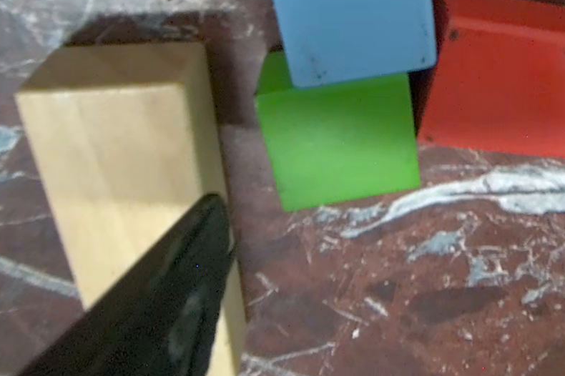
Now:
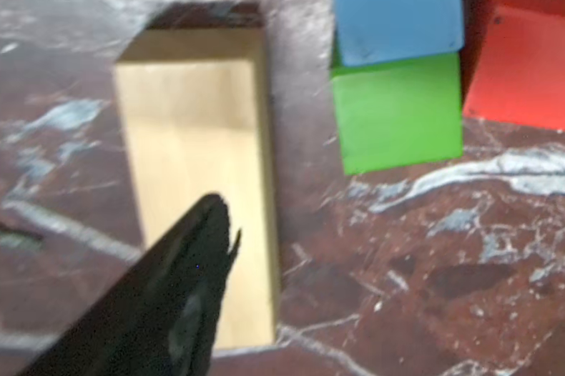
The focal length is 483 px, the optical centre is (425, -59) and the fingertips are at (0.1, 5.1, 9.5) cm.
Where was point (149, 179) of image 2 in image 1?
[72, 218]
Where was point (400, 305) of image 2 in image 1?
[380, 331]
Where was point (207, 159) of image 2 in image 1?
[139, 194]
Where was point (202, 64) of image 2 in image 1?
[122, 90]
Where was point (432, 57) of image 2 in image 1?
[398, 75]
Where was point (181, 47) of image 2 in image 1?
[103, 68]
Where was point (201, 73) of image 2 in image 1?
[121, 100]
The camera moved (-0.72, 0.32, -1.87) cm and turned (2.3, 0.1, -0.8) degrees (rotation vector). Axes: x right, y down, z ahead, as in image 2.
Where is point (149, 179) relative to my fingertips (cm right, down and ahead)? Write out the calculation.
Same point in image 1: (72, 218)
Lens distortion: small
Corrected for the turn = (72, 218) rotated by (-2.3, -0.1, 0.8) degrees = (58, 240)
Parallax in x = 58 − 149 = -91 px
Pixels from centre = 58 − 425 = -367 px
Depth = (focal length × move right − pixels from centre × move ahead) / parallax = (483 × (-0.72) − (-367) × (-1.87)) / (-91) = (-347.76 − 686.29) / (-91) = -1034.05 / (-91) = 11.4 cm
Right of the camera ≈ -6.6 cm
Down from the camera ≈ 5.2 cm
Offset = (right, down, depth) − fingertips = (-6.6, 5.2, 11.4) − (0.1, 5.1, 9.5) = (-6.7, 0.1, 1.9) cm
Between the fingers? no
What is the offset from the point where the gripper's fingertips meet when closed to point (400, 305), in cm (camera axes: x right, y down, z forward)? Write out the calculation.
Same point in image 1: (380, 331)
Lens distortion: small
Corrected for the turn = (380, 331) rotated by (-2.3, -0.1, 0.8) degrees = (372, 363)
Parallax in y = 363 − 305 = 58 px
Pixels from centre = 363 − (-59) = 422 px
Depth = (focal length × move down − pixels from centre × move ahead) / parallax = (483 × 0.32 − 422 × (-1.87)) / 58 = (154.56 − (-789.14)) / 58 = 943.7 / 58 = 16.3 cm
Right of the camera ≈ -0.9 cm
Down from the camera ≈ 11.5 cm
Offset = (right, down, depth) − fingertips = (-0.9, 11.5, 16.3) − (0.1, 5.1, 9.5) = (-1.0, 6.4, 6.8) cm
Between the fingers? no
